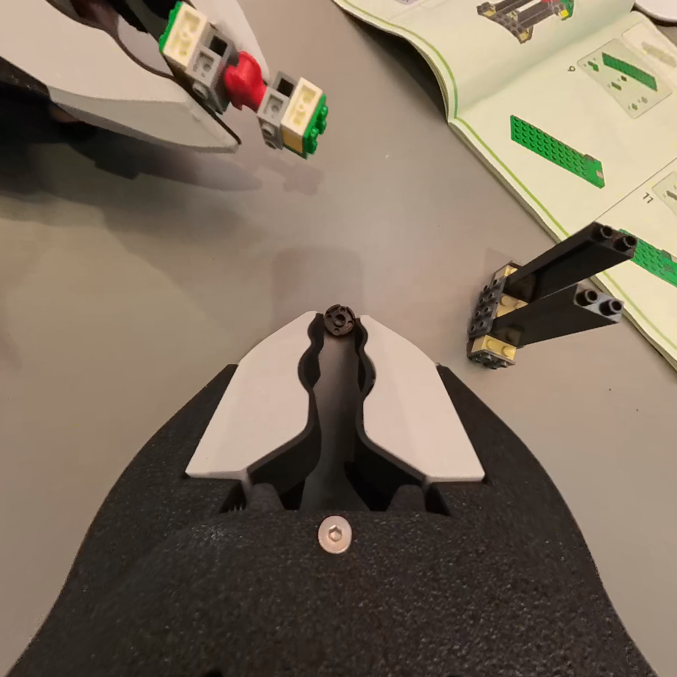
Depth estimate for point 632,110, please. (Unit: centimeters) No need to be exact.
=> 18
Point 208,203 — depth (centimeters)? No need to be exact.
=> 16
Work out how far point 328,475 is from the camera's viewpoint. (Unit: centimeters) No need to be exact.
=> 13
In terms of distance from the camera, does point 616,340 exceed point 297,471? Reply YES or NO.
=> YES
How far back from the lens is point 628,437 (centimeters)? No need to be exact.
=> 14
